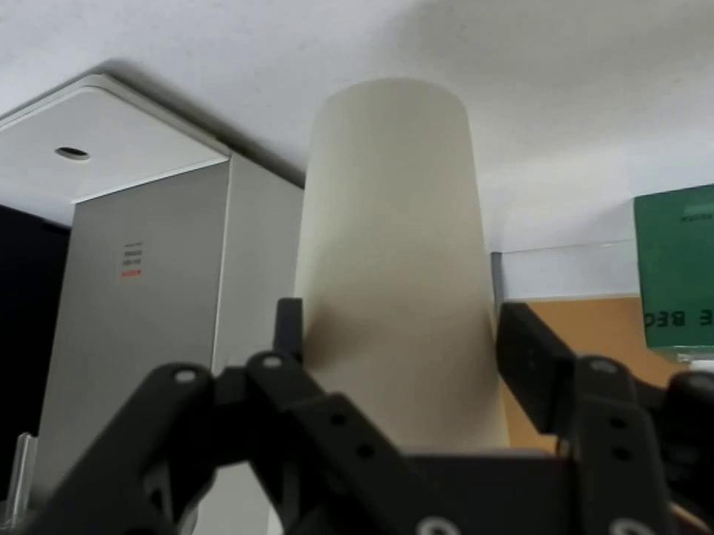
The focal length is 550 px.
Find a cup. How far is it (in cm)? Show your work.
Pixel: (395, 223)
Edge pixels: (296, 279), (488, 259)
Size in the image = √((488 − 296)² + (279 − 259)²) = 193 px
Actual size ≈ 6.1 cm
Depth = focal length × actual size / size in the image = 550 × 6.1 / 193 = 17.4 cm
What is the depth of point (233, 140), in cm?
37.0
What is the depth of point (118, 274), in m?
0.40
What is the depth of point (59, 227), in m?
0.59
